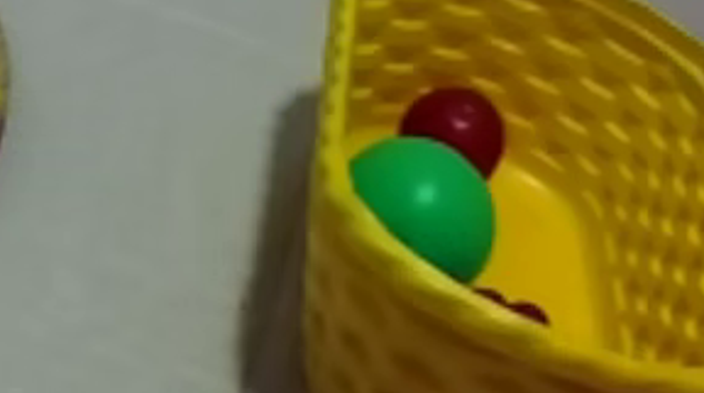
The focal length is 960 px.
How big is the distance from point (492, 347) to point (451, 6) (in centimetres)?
20.4

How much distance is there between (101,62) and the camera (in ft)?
1.35

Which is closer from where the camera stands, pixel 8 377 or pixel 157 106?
pixel 8 377

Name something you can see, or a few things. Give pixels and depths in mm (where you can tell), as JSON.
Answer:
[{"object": "small red fruit", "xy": [453, 125]}, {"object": "round green fruit", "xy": [424, 203], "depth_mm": 334}]

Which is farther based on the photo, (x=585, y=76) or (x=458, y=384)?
(x=585, y=76)

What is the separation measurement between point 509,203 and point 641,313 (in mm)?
84

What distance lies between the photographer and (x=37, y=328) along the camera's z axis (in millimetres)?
304

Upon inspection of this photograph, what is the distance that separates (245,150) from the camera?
1.315 ft

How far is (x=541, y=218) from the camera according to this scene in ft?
1.41

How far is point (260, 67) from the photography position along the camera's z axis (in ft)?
1.46

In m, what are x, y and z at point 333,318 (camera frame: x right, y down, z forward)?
(-0.005, 0.036, 0.276)

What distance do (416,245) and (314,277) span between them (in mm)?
59

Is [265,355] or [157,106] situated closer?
[265,355]

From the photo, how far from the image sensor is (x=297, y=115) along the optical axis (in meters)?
0.43

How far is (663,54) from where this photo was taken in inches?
15.74

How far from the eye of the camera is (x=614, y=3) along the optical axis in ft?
1.31

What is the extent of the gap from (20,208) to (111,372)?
78 millimetres

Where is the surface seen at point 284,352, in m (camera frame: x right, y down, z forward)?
(-0.024, 0.055, 0.333)
